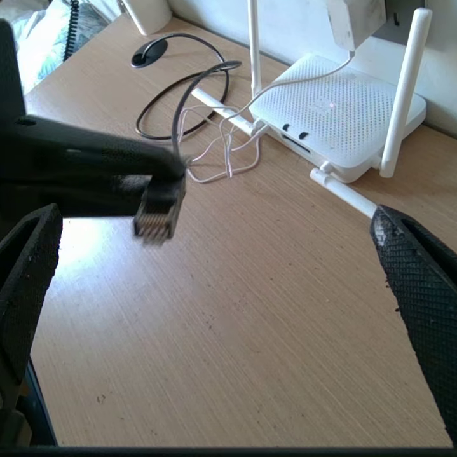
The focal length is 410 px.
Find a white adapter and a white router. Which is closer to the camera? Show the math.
White adapter: pixel (351, 24), depth ≈ 38.7 cm
White router: pixel (342, 116), depth ≈ 45.7 cm
Depths: 38.7 < 45.7
Closer: white adapter
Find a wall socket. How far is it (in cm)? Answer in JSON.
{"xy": [393, 32], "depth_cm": 40.6}
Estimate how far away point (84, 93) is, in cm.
82.7
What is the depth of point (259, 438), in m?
0.366
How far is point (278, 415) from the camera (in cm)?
37.0
